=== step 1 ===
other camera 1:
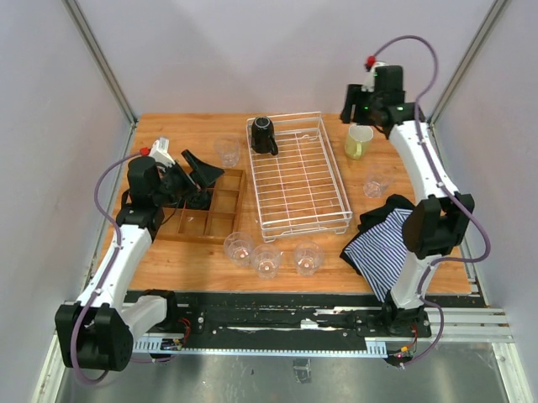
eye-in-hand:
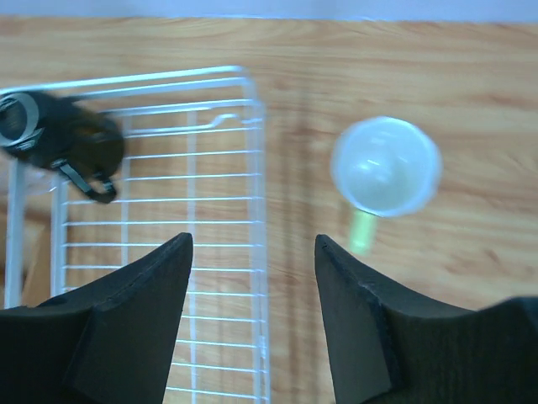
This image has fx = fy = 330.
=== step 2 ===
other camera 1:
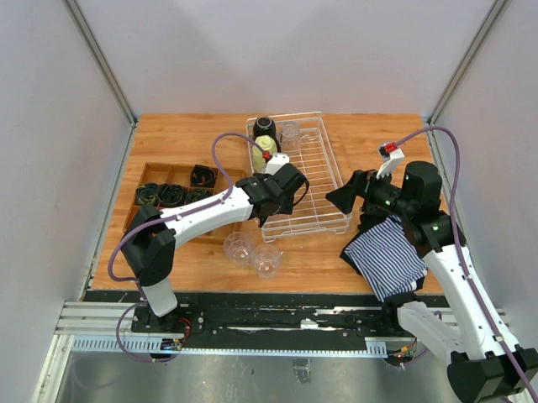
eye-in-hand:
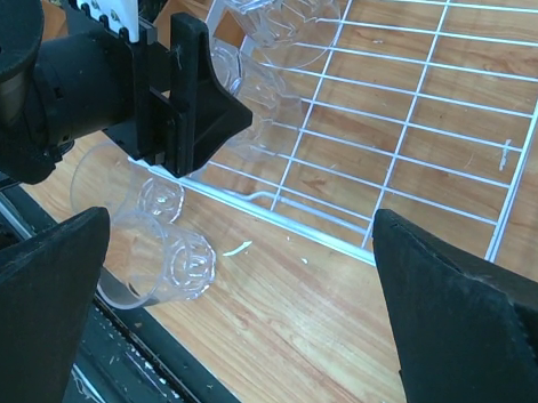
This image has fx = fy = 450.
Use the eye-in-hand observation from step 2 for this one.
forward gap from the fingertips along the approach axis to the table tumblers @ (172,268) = 111 millimetres.
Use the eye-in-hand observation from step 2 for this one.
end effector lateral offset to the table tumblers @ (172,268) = Left: 74 millimetres.
